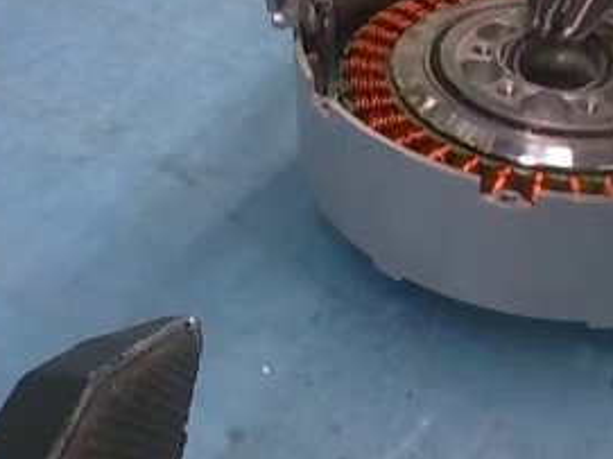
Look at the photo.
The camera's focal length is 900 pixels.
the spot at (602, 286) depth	4.8 inches
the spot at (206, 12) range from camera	8.8 inches
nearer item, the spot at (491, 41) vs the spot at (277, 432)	The spot at (277, 432)
